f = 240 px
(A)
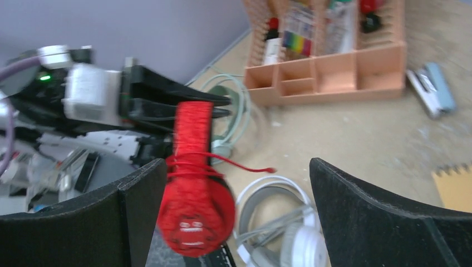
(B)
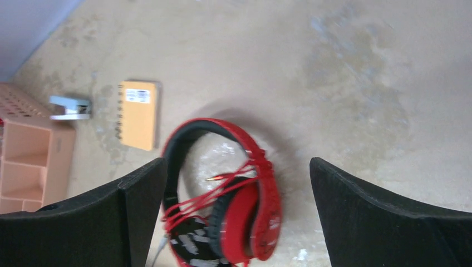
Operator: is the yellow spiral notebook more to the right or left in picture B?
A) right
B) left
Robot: B
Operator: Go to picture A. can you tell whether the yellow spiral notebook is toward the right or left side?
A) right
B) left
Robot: A
